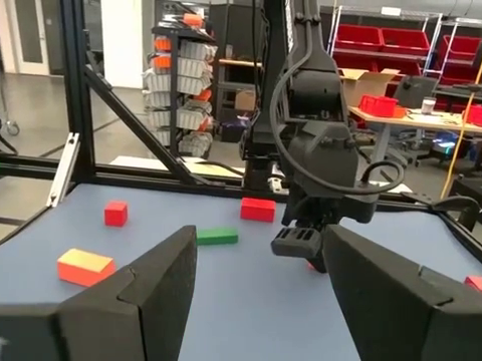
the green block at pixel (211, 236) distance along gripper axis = 32.5 centimeters
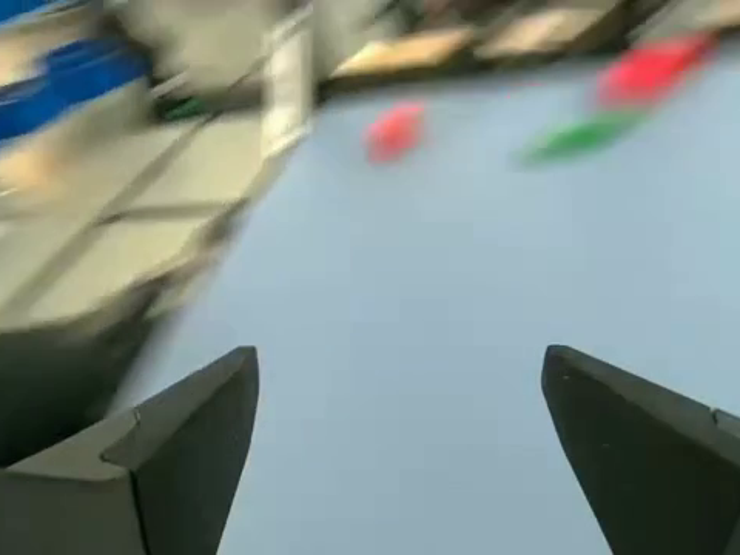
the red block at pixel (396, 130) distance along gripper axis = 39.0 centimeters
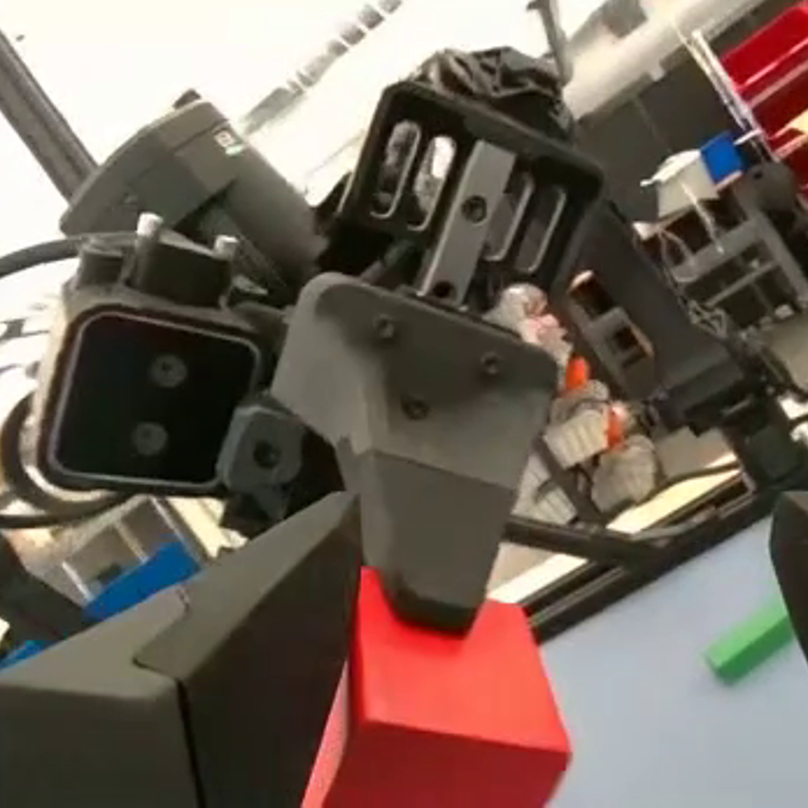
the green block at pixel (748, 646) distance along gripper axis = 26.1 centimeters
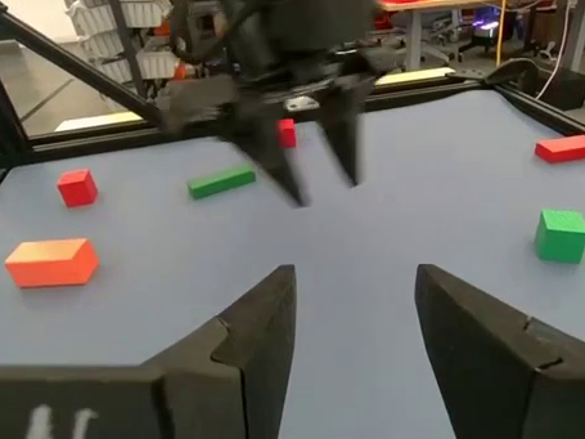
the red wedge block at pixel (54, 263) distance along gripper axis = 19.8 centimeters
